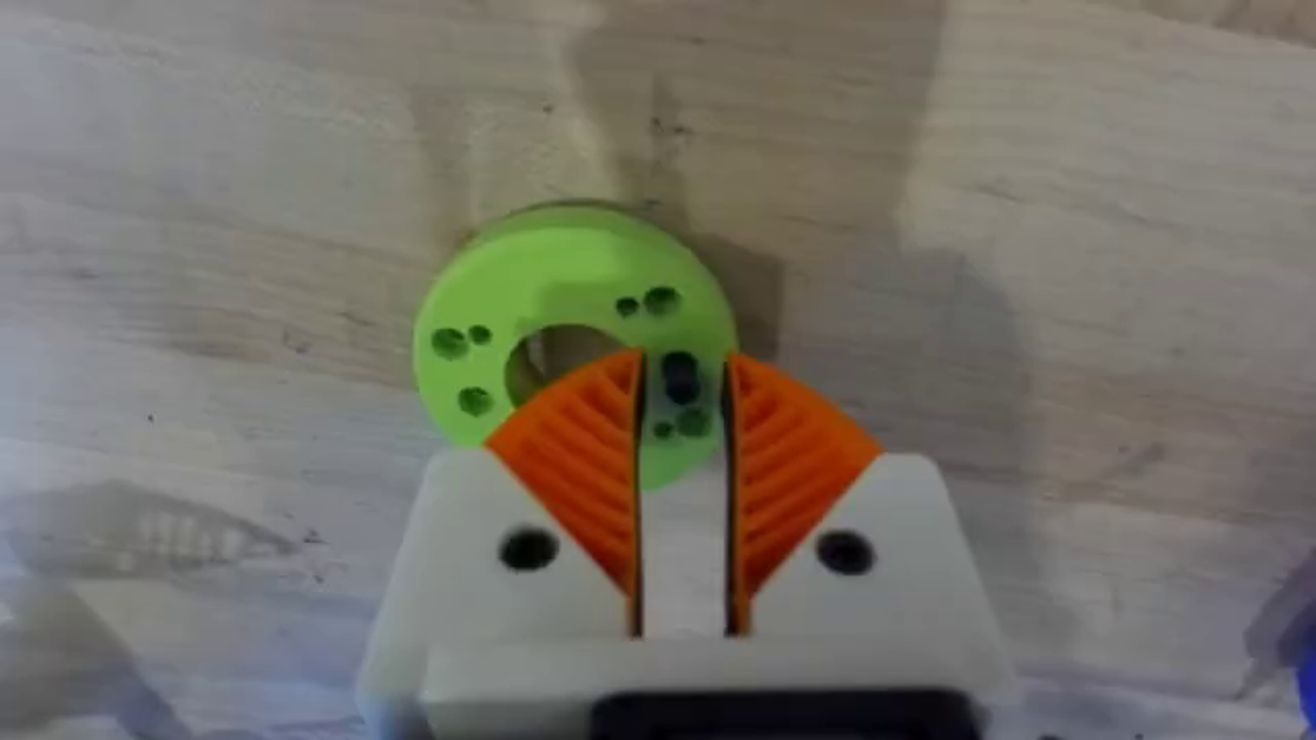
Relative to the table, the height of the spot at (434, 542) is 107 millimetres.
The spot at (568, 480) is 92 millimetres above the table.
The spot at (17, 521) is 0 millimetres above the table.
